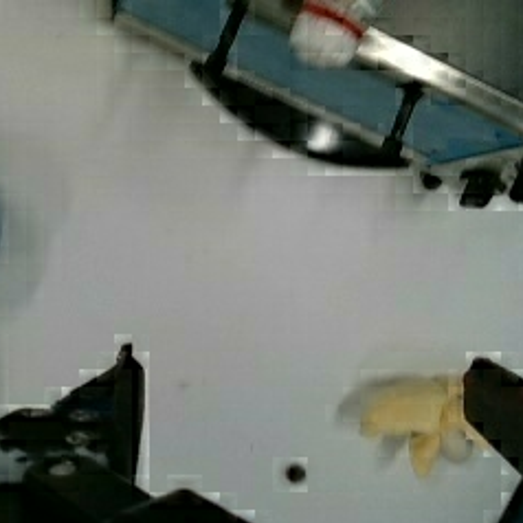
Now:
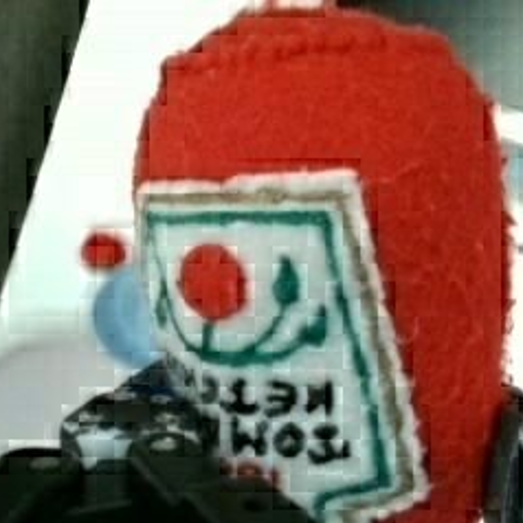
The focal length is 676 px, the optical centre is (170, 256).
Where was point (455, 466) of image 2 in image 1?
moved
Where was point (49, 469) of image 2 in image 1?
on the gripper
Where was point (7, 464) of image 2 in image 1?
on the gripper
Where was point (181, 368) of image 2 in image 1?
moved
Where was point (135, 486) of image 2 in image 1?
on the gripper
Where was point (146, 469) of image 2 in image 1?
on the gripper
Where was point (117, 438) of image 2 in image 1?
moved
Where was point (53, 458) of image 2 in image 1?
on the gripper
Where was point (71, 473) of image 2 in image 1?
on the gripper
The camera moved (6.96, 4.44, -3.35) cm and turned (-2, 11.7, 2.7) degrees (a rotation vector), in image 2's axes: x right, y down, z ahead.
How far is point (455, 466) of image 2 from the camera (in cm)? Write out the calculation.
Same point in image 1: it moved, so can't triangulate
Estimated depth ≈ 12.1 cm
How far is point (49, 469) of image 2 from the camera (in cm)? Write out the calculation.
Same point in image 1: it moves with the camera, so can't triangulate
Estimated depth ≈ 10.0 cm
